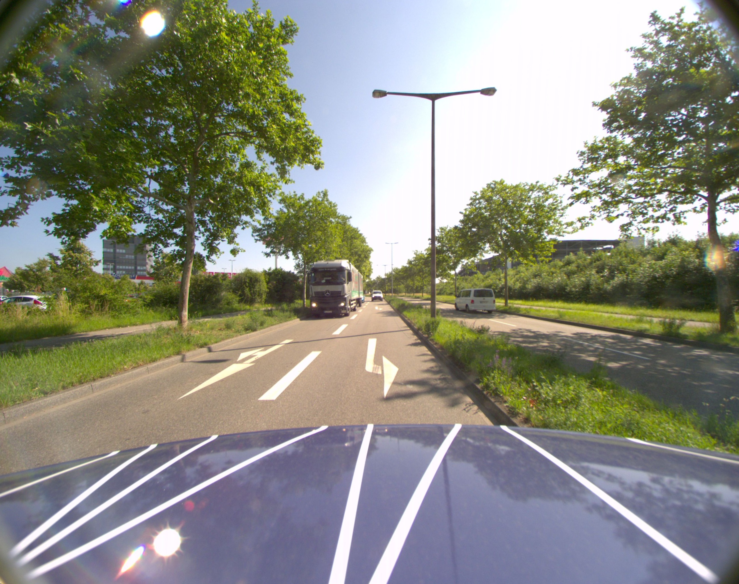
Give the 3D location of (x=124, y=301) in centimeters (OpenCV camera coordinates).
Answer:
(-1343, 37, 1414)

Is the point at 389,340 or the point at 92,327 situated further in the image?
the point at 92,327

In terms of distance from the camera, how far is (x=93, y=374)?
4834 millimetres

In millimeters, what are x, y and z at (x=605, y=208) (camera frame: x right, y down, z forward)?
(11198, -4094, 12375)

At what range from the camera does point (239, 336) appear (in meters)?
9.51

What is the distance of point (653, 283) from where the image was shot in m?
20.0

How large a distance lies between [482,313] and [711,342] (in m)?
13.0

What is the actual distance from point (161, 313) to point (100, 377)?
15.1 meters

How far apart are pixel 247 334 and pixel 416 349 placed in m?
6.58

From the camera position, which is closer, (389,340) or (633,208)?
(389,340)

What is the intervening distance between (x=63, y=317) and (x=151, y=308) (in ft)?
20.7

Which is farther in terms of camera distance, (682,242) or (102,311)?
(682,242)

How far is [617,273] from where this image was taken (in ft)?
85.6

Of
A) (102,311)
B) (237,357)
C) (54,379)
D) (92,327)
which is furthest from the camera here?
(102,311)

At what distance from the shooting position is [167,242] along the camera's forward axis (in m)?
10.6

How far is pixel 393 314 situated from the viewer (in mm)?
19359

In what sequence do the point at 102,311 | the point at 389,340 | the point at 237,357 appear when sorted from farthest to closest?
1. the point at 102,311
2. the point at 389,340
3. the point at 237,357

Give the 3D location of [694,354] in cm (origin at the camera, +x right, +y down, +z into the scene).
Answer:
(908, 166, 729)

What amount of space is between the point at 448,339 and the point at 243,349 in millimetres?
6272

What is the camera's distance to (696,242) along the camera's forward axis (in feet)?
70.1

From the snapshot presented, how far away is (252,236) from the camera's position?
70.4 ft

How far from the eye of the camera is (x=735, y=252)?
17354 mm

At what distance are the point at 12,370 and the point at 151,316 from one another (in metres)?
12.0
